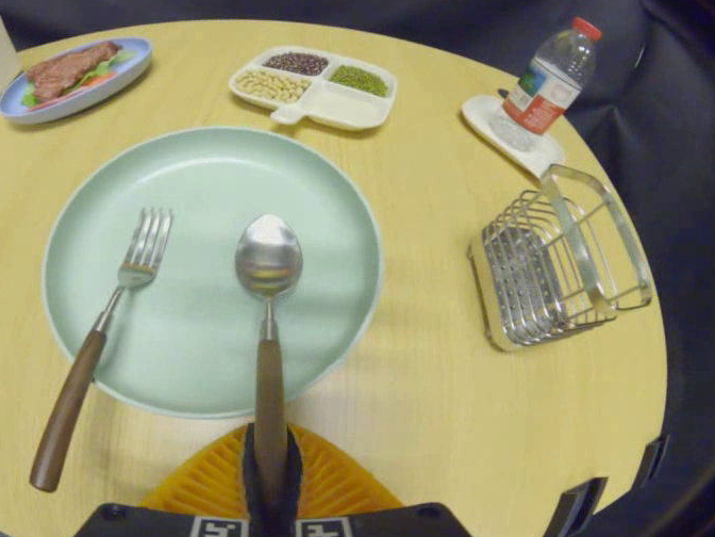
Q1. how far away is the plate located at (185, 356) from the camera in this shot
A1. Approximately 16.3 cm.

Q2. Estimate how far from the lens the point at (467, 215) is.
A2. Approximately 28.2 cm.

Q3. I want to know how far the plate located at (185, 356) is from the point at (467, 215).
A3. Approximately 24.6 cm.

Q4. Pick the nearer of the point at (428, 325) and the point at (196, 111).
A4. The point at (428, 325).

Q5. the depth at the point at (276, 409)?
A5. Approximately 12.4 cm.

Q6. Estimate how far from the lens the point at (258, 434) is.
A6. Approximately 11.1 cm.

